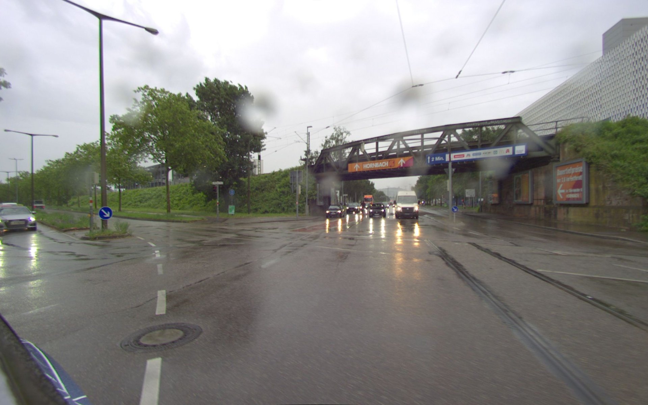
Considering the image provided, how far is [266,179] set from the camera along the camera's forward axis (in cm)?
5190

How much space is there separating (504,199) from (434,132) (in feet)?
36.0

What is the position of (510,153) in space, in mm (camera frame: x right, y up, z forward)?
(16127, 3959, 28349)

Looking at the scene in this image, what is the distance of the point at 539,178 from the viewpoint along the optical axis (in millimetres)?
27785

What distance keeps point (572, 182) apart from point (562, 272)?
19.4m

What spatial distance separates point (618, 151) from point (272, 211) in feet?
98.0

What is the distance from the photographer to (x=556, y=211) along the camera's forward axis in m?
25.0

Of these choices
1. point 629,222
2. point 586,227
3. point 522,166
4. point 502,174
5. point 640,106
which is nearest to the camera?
point 629,222

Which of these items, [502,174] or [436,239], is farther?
[502,174]

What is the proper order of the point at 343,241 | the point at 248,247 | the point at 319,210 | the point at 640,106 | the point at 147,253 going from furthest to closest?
the point at 640,106
the point at 319,210
the point at 343,241
the point at 248,247
the point at 147,253

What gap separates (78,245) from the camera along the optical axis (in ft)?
43.0

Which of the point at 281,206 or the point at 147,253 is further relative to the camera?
the point at 281,206

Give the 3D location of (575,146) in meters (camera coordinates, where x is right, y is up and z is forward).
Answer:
(16.88, 3.46, 22.11)

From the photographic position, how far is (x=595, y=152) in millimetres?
20439

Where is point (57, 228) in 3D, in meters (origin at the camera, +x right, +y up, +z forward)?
(-15.80, -1.62, 20.32)

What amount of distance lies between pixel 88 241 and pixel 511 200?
35.6 meters

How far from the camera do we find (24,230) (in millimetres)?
19531

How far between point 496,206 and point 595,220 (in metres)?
18.8

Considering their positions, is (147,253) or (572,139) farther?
(572,139)

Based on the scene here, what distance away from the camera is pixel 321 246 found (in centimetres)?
1179

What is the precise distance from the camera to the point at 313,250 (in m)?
11.0

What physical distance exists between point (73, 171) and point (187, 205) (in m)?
19.1

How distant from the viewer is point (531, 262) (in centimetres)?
834
